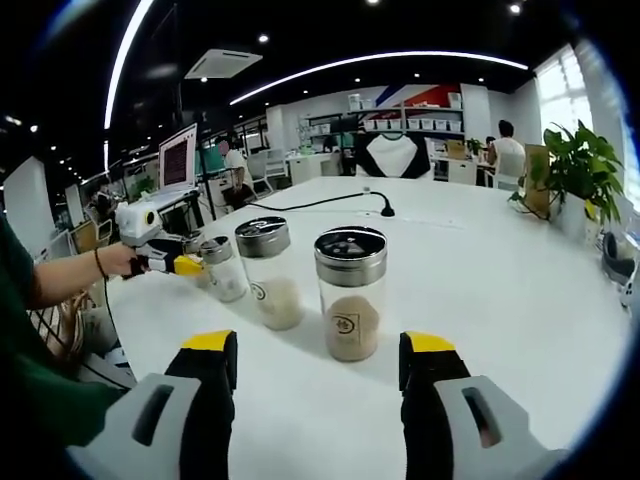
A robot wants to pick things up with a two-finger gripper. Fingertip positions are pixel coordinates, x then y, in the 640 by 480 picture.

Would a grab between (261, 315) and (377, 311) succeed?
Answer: No

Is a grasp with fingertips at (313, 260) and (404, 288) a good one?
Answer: Yes

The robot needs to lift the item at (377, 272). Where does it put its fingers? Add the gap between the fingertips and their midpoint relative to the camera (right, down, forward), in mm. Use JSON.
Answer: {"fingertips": [[304, 276], [399, 272]], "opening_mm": 75, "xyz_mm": [26, 28, 162]}

